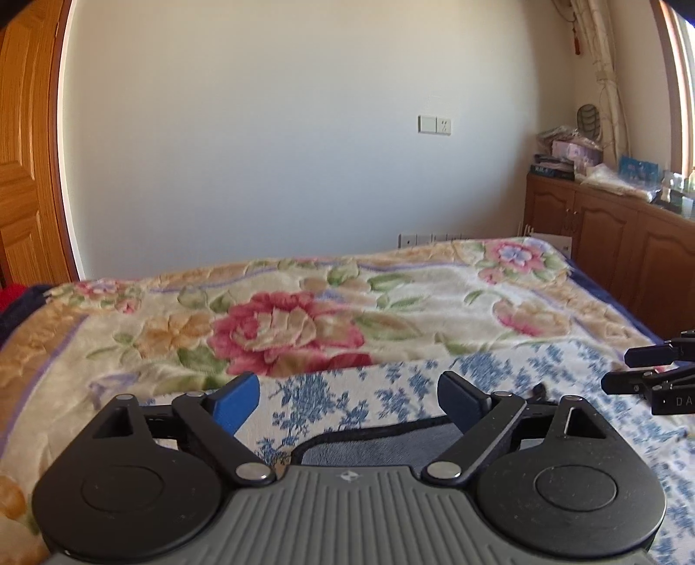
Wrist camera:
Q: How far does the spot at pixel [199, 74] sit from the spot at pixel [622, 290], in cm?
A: 206.6
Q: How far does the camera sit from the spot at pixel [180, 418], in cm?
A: 8.1
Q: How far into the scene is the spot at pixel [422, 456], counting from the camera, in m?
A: 0.274
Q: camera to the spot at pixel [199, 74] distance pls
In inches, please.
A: 42.3
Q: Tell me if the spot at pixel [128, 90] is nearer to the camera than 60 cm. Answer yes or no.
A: No.
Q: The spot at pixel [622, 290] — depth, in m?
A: 0.994
